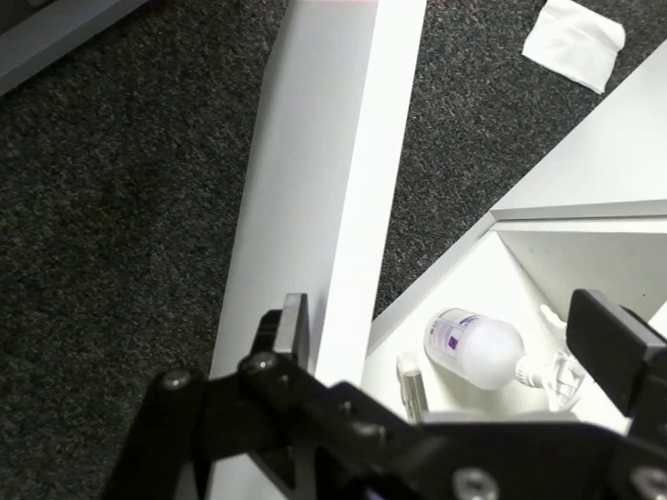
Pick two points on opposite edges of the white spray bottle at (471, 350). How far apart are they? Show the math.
True span ≈ 8.2 cm
Opposite edges: (461, 378), (484, 315)
Span in pixels = sqrt((484 - 461)^2 + (378 - 315)^2) = 67 px
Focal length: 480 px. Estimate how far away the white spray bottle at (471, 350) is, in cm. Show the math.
Depth = focal length * true span / span in pixels = 480 * 8.2 / 67 = 58.7 cm
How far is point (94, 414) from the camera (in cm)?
71.8
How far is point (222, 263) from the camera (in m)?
0.760
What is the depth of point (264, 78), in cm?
68.6
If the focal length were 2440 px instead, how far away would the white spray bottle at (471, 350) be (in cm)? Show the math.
Depth = focal length * true span / span in pixels = 2440 * 8.2 / 67 = 298.6 cm
